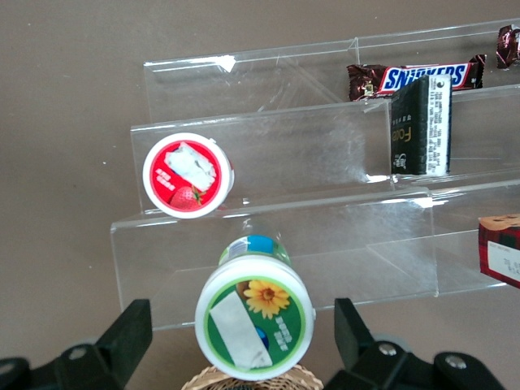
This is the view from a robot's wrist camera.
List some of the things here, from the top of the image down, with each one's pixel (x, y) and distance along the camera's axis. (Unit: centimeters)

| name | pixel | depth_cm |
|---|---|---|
| Snickers chocolate bar | [366, 81] | 32.6 |
| clear acrylic display shelf | [312, 168] | 28.5 |
| white green-lidded container | [186, 175] | 19.6 |
| red cookie box | [499, 236] | 20.3 |
| white green-lidded container | [255, 316] | 14.0 |

